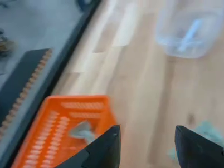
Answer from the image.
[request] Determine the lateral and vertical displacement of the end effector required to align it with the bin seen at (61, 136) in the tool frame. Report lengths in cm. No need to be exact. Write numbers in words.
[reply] left twelve centimetres, down ten centimetres
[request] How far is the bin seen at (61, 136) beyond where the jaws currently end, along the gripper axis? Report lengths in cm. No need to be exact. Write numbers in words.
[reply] sixteen centimetres
